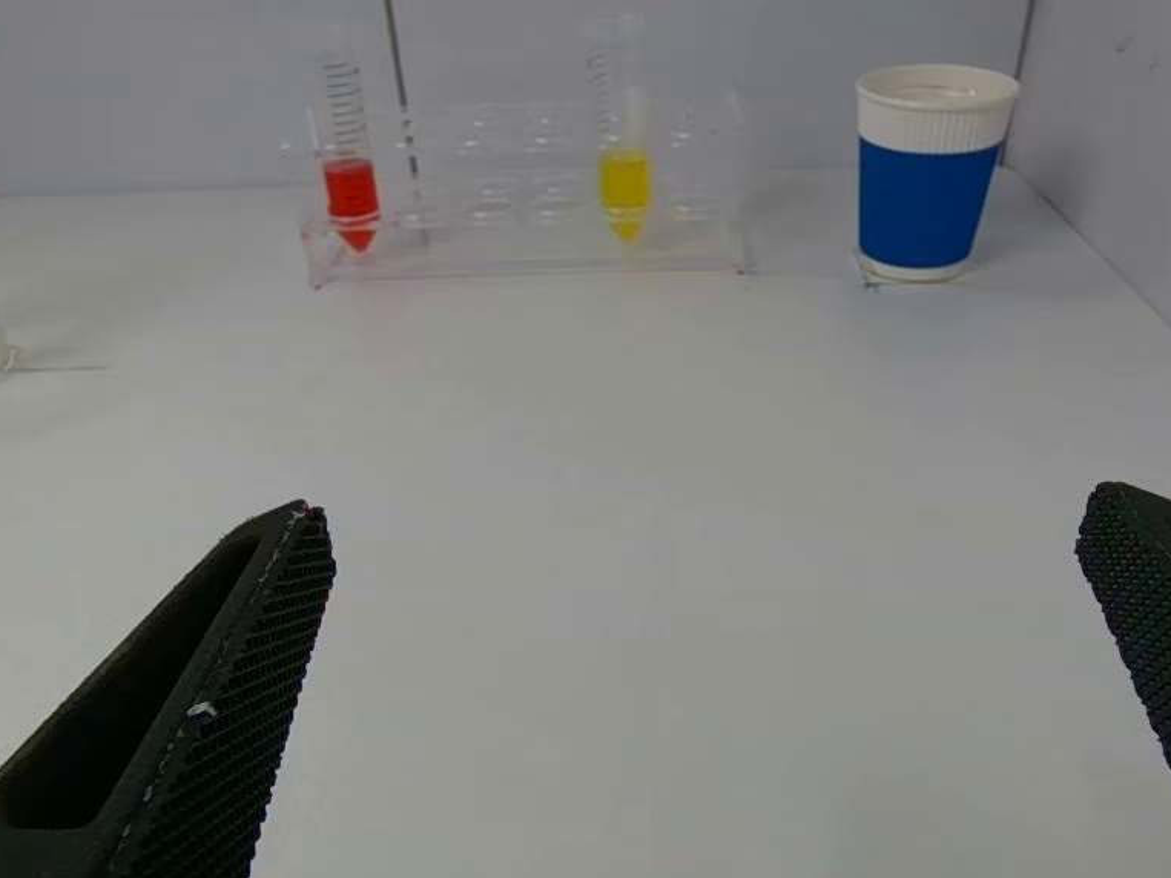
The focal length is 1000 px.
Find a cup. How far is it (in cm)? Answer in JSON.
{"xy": [932, 105], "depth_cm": 45.9}
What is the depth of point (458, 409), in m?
0.433
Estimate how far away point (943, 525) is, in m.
0.357
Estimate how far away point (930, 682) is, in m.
0.296
